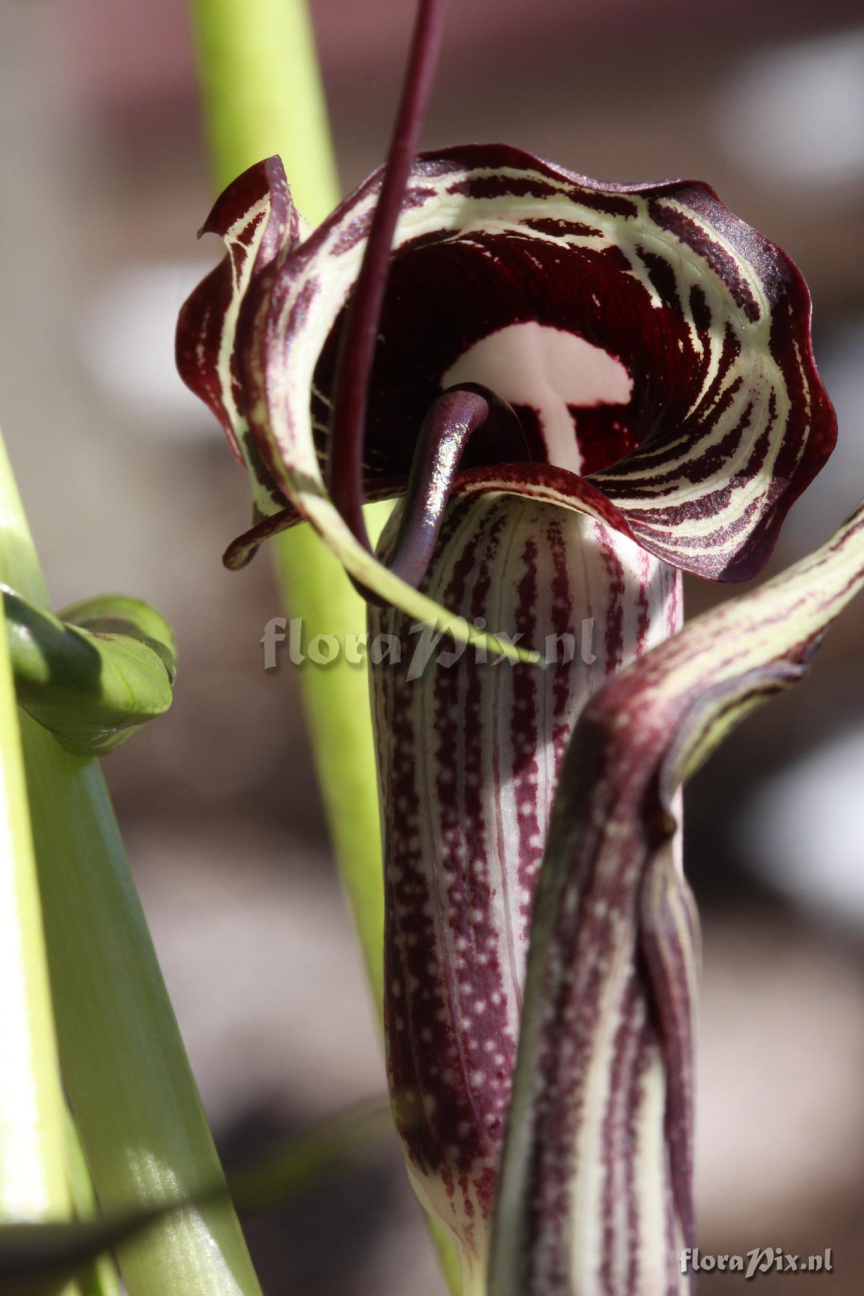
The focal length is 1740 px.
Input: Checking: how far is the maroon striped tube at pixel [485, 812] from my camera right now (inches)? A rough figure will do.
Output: 6
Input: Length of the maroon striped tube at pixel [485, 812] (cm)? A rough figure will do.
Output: 7
